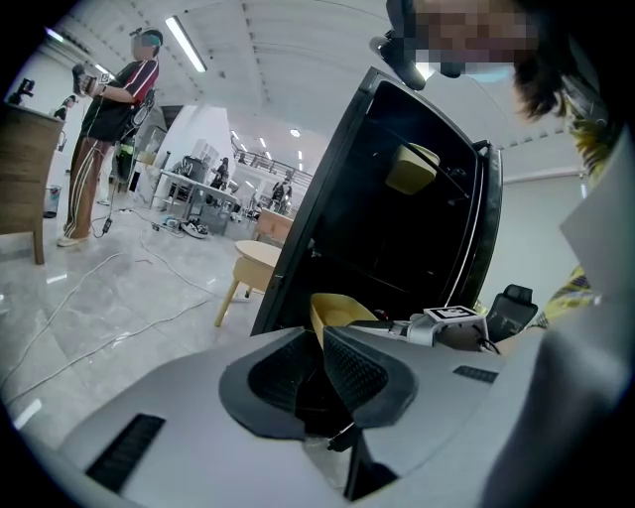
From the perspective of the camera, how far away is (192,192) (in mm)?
2231

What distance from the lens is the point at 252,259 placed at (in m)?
0.544

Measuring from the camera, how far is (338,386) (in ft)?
0.286

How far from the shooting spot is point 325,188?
0.200 metres

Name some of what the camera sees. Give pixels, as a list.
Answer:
- open mini fridge (397, 239)

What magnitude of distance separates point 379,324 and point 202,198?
3343 millimetres

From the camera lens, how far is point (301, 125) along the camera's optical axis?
2346 millimetres

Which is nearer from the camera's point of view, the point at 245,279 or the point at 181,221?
the point at 245,279

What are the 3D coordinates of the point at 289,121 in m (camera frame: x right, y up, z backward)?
(-0.520, 2.568, -2.322)

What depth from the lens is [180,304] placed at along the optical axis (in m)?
0.638

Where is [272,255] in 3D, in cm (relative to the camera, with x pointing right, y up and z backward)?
(-21.2, -0.8, -70.8)

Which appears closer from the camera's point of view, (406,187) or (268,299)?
(268,299)

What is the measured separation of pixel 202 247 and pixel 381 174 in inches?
76.49

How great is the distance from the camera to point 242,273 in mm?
558

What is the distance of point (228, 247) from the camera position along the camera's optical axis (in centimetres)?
198.9

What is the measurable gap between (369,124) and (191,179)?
3.621 m

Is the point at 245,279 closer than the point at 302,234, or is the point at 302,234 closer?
the point at 302,234

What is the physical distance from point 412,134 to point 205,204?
3146 mm
